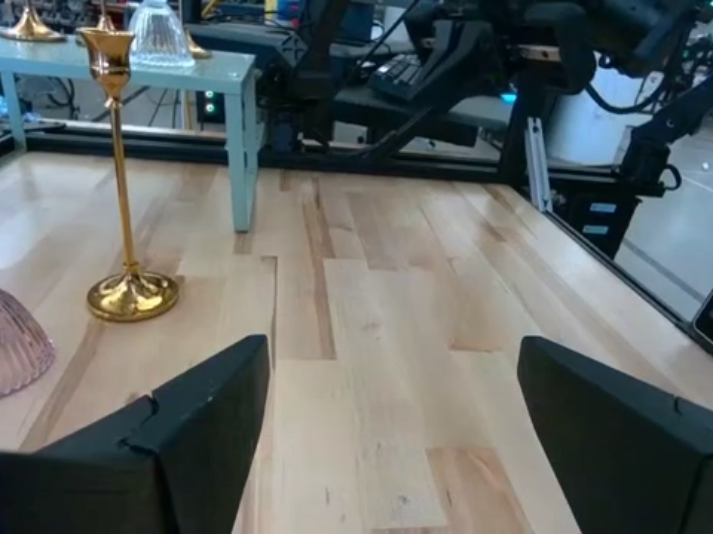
In the real scene, the spot at pixel (48, 414) and the spot at pixel (403, 395) are separated by 0.201 meters, point to point.
In the real scene, the spot at pixel (688, 335) and the spot at pixel (419, 414) are separated by 0.299 meters, point to point.
In the real scene, the spot at pixel (441, 175) and the spot at pixel (195, 76) are separated by 0.421 meters, point to point.
The depth gap between the spot at pixel (419, 414) and the farther spot at pixel (441, 175) is 0.453 meters.
Between the spot at pixel (688, 335) and the spot at pixel (48, 414), the greater distance from the camera belongs to the spot at pixel (688, 335).
The distance between the lens and the spot at pixel (367, 248) is 0.452 meters.
Of the spot at pixel (195, 76) and the spot at pixel (403, 395), the more remote from the camera is the spot at pixel (195, 76).
